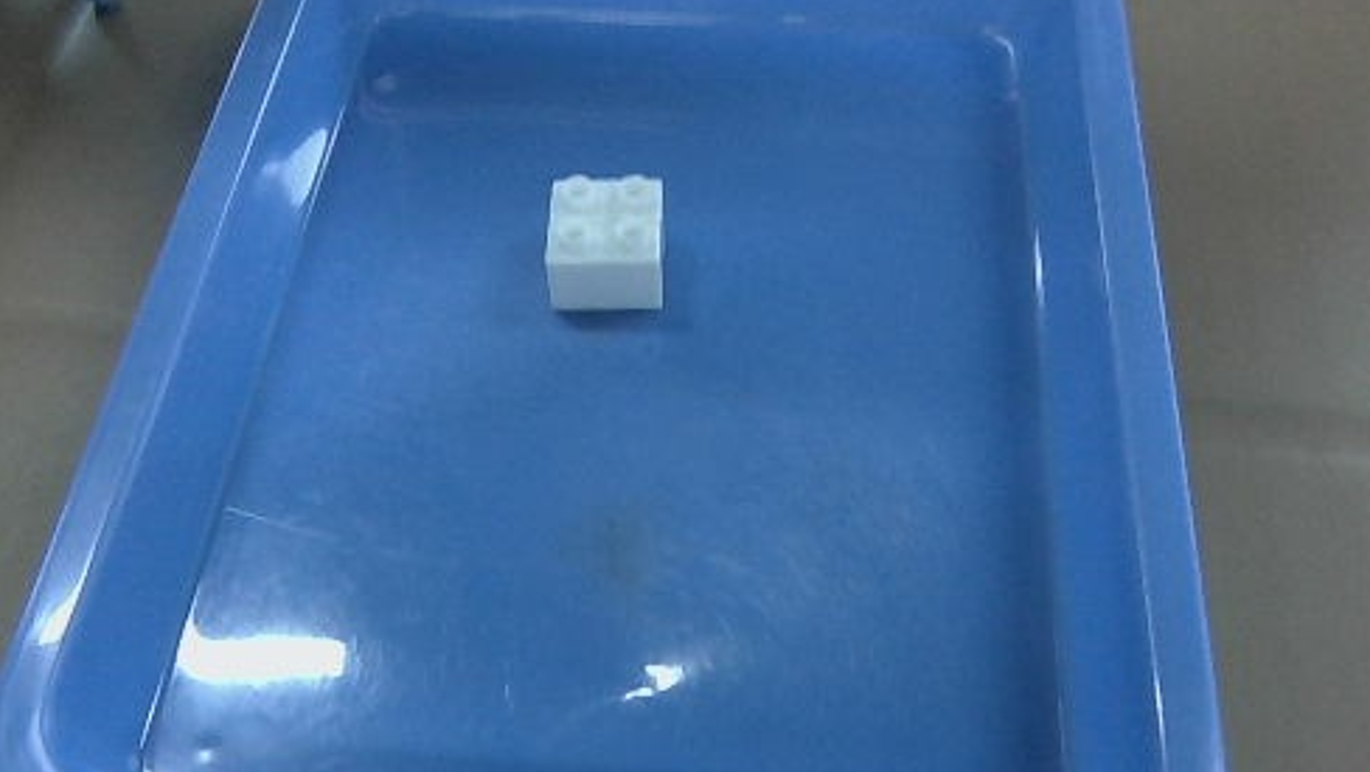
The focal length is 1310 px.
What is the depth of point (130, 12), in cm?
46.1
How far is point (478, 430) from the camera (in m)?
0.356
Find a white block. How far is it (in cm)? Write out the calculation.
Pixel: (604, 234)
Opposite edges: (603, 181), (603, 310)
Size in pixels = 310 - 181 = 129 px
Actual size ≈ 3.8 cm
Distance = focal length * actual size / size in pixels = 1310 * 3.8 / 129 = 38.6 cm
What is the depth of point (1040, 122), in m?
0.397
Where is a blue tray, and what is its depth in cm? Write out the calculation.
Pixel: (784, 579)
Opposite edges: (129, 350), (1179, 449)
Size in pixels = sqrt((1179 - 129)^2 + (449 - 350)^2) = 1055 px
Actual size ≈ 26.3 cm
Distance = focal length * actual size / size in pixels = 1310 * 26.3 / 1055 = 32.7 cm
